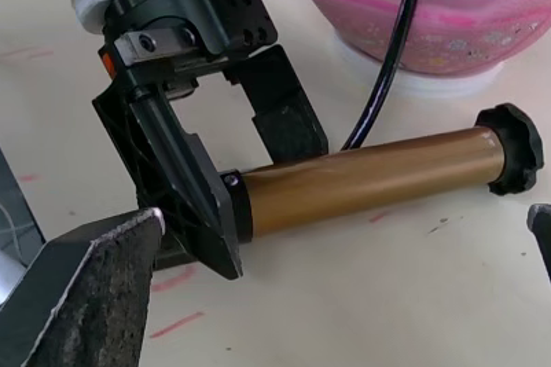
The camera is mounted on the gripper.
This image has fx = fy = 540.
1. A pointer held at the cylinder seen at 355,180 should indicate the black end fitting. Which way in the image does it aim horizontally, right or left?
right
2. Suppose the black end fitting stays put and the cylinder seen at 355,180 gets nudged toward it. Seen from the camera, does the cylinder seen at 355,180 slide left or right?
right
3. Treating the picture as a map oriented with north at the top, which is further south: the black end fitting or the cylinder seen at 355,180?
the cylinder
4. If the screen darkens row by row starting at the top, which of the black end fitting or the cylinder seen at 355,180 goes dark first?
the black end fitting
